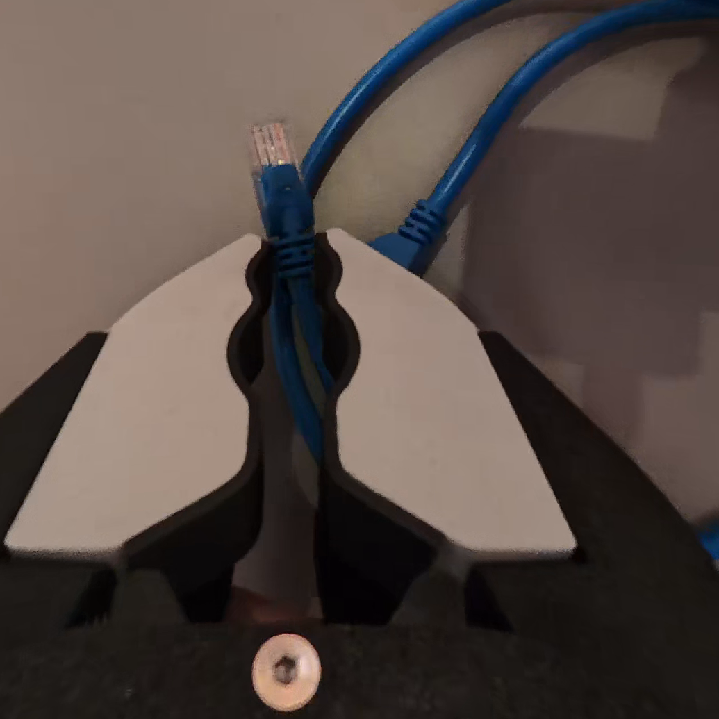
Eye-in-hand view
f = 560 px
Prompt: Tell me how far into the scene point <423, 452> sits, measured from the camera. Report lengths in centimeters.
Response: Approximately 7.8 cm.

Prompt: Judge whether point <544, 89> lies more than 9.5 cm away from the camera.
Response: yes

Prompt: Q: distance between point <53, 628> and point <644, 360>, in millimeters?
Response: It comes to 134 mm.

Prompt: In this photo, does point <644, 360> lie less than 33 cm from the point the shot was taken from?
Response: yes

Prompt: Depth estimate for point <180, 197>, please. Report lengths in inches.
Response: It's about 5.9 in away.

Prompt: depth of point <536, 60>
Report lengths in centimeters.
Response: Point <536, 60> sits about 14.1 cm away.

